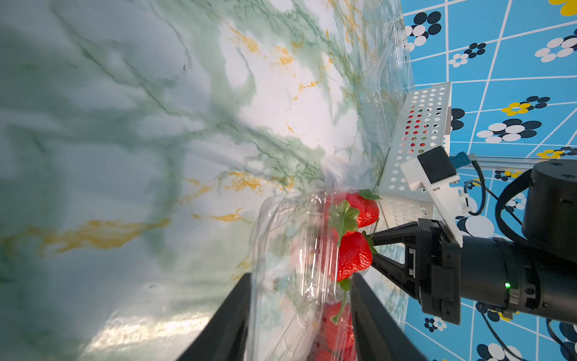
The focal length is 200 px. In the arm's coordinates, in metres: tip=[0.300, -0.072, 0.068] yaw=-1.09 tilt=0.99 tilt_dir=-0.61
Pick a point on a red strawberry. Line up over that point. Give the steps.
Red strawberry: at (355, 256)
Where the gripper would land: (228, 250)
Offset right in the image ≈ 0.120 m
Offset up in the image ≈ -0.040 m
Image right, in the arm's axes = (cos(yaw), sin(yaw)) = (cos(-1.09), sin(-1.09)) = (0.462, -0.887)
Image up, in the arm's axes = (-sin(yaw), cos(yaw)) = (0.887, 0.462)
Move = offset right * image right + offset up * image up = 0.120 * (0.462, -0.887) + (-0.040) * (0.887, 0.462) = (0.020, -0.125) m
New position = tip + move = (0.300, -0.072) + (0.020, -0.125) = (0.320, -0.197) m
Length of the move = sqrt(0.020^2 + (-0.125)^2) = 0.127 m
Lined up already (within 0.02 m)? 0.127 >= 0.02, so no
